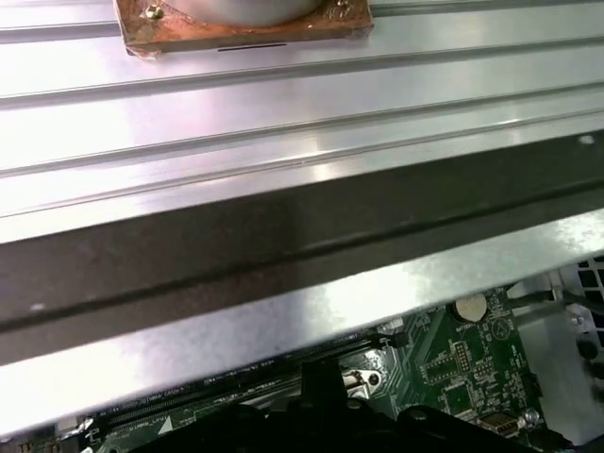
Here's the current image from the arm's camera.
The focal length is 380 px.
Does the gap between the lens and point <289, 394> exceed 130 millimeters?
Yes

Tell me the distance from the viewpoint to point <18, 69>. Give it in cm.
Approximately 20.1 centimeters

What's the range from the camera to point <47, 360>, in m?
Approximately 0.037 meters

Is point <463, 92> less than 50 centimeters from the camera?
Yes

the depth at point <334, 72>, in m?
Approximately 0.245 meters

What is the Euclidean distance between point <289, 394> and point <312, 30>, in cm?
Approximately 21.3 centimeters

